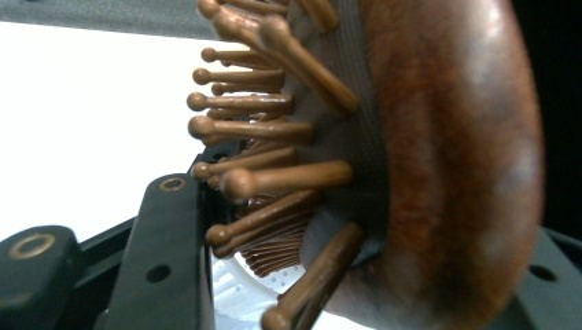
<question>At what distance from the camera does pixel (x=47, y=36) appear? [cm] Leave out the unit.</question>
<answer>25.6</answer>
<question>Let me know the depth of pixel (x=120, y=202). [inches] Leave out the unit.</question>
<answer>7.9</answer>
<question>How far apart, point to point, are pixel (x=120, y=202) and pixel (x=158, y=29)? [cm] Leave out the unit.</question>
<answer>127.0</answer>
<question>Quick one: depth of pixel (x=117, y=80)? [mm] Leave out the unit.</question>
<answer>265</answer>
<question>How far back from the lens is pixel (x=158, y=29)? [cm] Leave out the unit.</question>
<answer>123.5</answer>
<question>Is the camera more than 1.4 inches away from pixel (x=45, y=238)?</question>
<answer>yes</answer>
